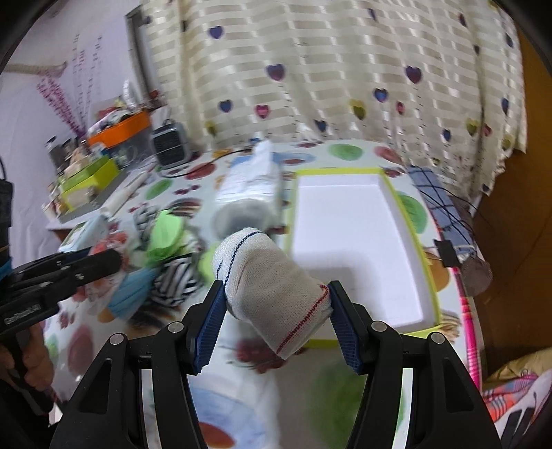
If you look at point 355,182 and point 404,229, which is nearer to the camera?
point 404,229

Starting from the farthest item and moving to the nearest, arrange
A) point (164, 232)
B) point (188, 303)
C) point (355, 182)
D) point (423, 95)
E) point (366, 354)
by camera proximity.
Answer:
1. point (423, 95)
2. point (355, 182)
3. point (164, 232)
4. point (188, 303)
5. point (366, 354)

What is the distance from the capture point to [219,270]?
0.395 ft

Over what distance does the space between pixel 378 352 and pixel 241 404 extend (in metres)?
0.153

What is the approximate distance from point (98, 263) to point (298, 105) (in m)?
0.688

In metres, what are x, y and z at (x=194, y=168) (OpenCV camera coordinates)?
(-0.221, -0.176, 0.541)

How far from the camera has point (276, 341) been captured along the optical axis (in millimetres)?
97

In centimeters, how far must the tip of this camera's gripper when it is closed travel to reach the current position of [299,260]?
12.8

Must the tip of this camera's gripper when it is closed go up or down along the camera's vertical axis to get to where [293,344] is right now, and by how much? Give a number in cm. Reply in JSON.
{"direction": "down", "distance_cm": 2.0}

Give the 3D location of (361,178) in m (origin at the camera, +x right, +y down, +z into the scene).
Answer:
(0.152, -0.092, 0.342)

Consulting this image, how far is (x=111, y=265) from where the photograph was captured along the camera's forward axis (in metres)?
0.120

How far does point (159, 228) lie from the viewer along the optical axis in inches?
10.98

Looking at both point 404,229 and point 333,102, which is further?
point 333,102

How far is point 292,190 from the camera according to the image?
37.3 centimetres

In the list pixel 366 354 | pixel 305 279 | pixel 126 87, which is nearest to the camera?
pixel 366 354

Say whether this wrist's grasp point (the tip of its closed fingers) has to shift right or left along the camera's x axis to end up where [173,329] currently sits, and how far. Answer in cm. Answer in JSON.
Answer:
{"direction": "left", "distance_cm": 4.2}

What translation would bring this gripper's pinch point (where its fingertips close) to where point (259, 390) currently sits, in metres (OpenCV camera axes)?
(-0.015, 0.106, 0.022)

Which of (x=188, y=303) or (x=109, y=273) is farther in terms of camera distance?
(x=188, y=303)

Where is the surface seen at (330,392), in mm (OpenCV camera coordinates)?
(48, 139, 141)

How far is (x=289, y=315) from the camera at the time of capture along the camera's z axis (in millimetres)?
97

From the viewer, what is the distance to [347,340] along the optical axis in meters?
0.078

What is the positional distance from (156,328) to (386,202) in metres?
0.373

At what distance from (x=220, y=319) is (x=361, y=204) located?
0.279 m

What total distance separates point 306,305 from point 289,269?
22mm

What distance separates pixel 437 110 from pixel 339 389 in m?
0.804

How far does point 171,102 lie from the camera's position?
0.559m

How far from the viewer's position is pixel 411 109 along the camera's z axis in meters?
0.515
